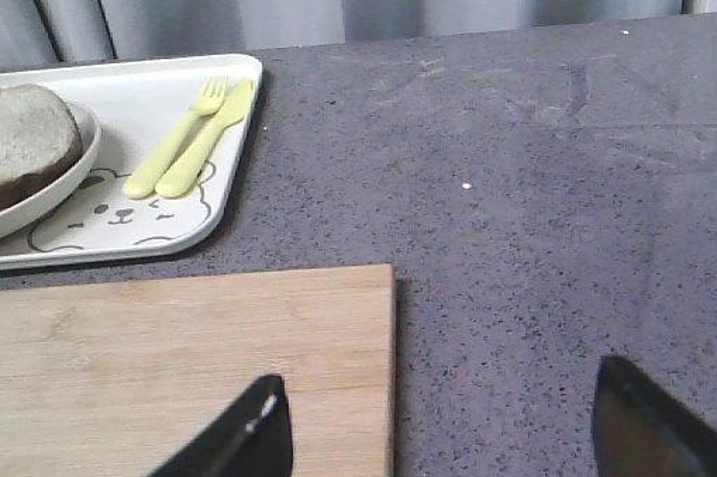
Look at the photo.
Is the bread at pixel (33, 131) right of the gripper or left of it? Use a full sentence. -> The side of the gripper that the bread at pixel (33, 131) is on is the left.
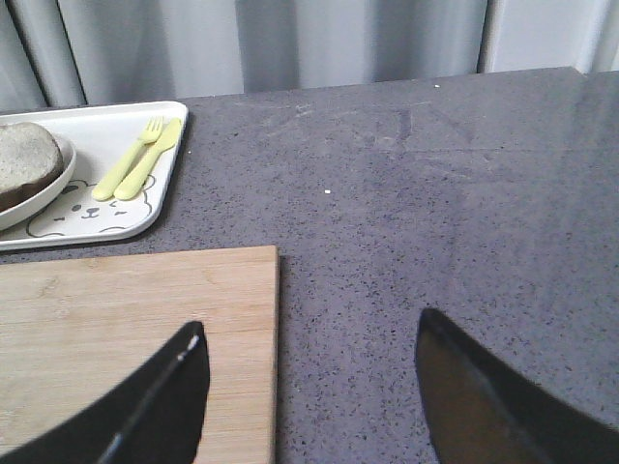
Is the bread at pixel (31, 159) right of the gripper or left of it? Use a full sentence. -> The side of the gripper that the bread at pixel (31, 159) is on is the left.
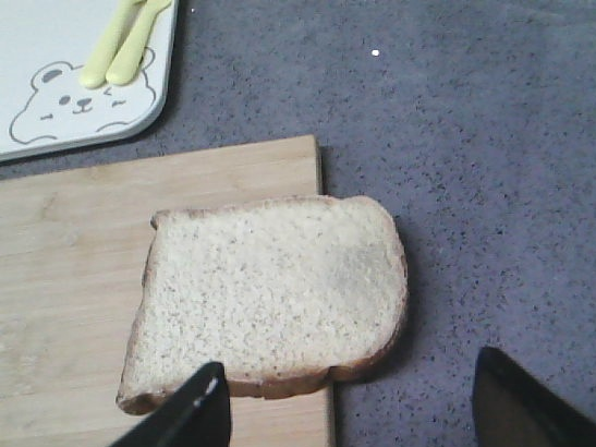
Is the bread at pixel (284, 289) right of the gripper or left of it? Use a full sentence. -> The side of the gripper that the bread at pixel (284, 289) is on is the left.
